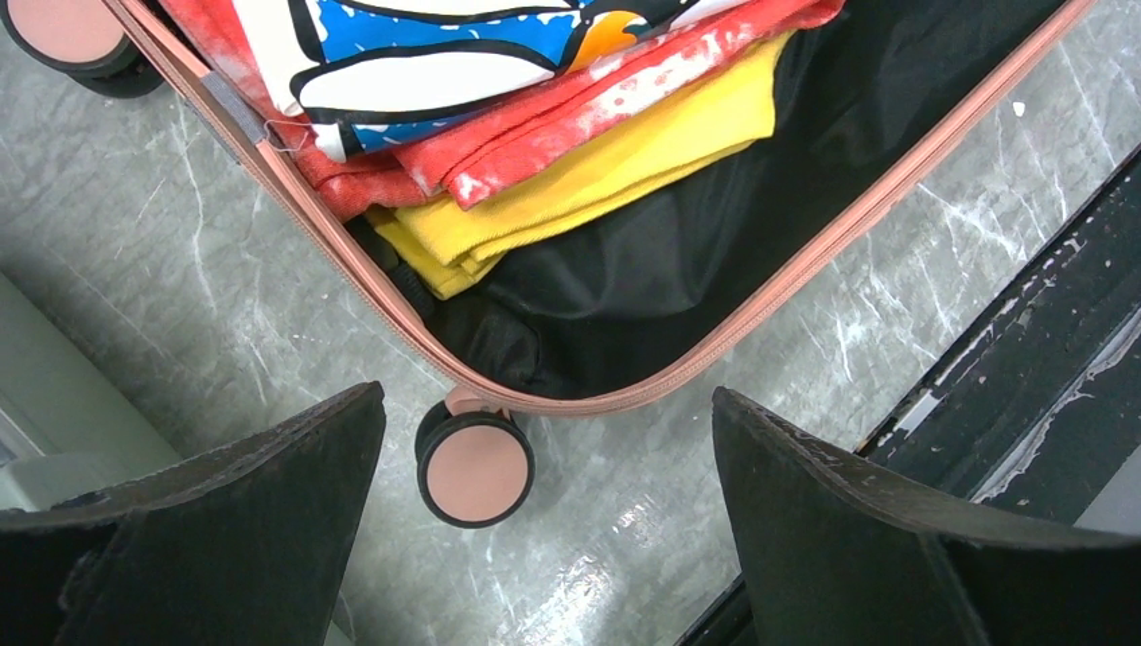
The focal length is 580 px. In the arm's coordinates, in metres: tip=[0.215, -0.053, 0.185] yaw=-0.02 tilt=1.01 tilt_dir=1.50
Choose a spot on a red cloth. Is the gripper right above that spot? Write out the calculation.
Red cloth: at (493, 151)
Spot straight below the gripper: (539, 396)
Error right in the image ≈ -0.021 m
Error up in the image ≈ 0.098 m
Image right, in the arm's axes = (cos(yaw), sin(yaw)) = (cos(-0.02), sin(-0.02)) = (1.000, -0.020)
Image up, in the arm's axes = (-sin(yaw), cos(yaw)) = (0.020, 1.000)
Move = error right × image right + error up × image up = -0.021 × (1.000, -0.020) + 0.098 × (0.020, 1.000) = (-0.019, 0.098) m
New position = tip + move = (0.215, -0.053) + (-0.019, 0.098) = (0.196, 0.045) m
Distance to move = √((-0.019)² + 0.098²) = 0.100 m
Lined up (within 0.02 m)? 0.100 ≥ 0.02, so no
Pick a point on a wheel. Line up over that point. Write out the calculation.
Wheel: at (472, 447)
Spot straight below the gripper: (539, 396)
Error right in the image ≈ -0.030 m
Error up in the image ≈ -0.024 m
Image right, in the arm's axes = (cos(yaw), sin(yaw)) = (cos(-0.02), sin(-0.02)) = (1.000, -0.020)
Image up, in the arm's axes = (-sin(yaw), cos(yaw)) = (0.020, 1.000)
Move = error right × image right + error up × image up = -0.030 × (1.000, -0.020) + (-0.024) × (0.020, 1.000) = (-0.030, -0.023) m
New position = tip + move = (0.215, -0.053) + (-0.030, -0.023) = (0.185, -0.076) m
Distance to move = √((-0.030)² + (-0.023)²) = 0.038 m
Lined up before the move (within 0.02 m)? 0.038 ≥ 0.02, so no
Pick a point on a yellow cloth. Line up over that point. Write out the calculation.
Yellow cloth: at (715, 115)
Spot straight below the gripper: (539, 396)
Error right in the image ≈ 0.085 m
Error up in the image ≈ 0.140 m
Image right, in the arm's axes = (cos(yaw), sin(yaw)) = (cos(-0.02), sin(-0.02)) = (1.000, -0.020)
Image up, in the arm's axes = (-sin(yaw), cos(yaw)) = (0.020, 1.000)
Move = error right × image right + error up × image up = 0.085 × (1.000, -0.020) + 0.140 × (0.020, 1.000) = (0.088, 0.138) m
New position = tip + move = (0.215, -0.053) + (0.088, 0.138) = (0.303, 0.085) m
Distance to move = √(0.088² + 0.138²) = 0.164 m
Lined up before the move (within 0.02 m)? 0.164 ≥ 0.02, so no
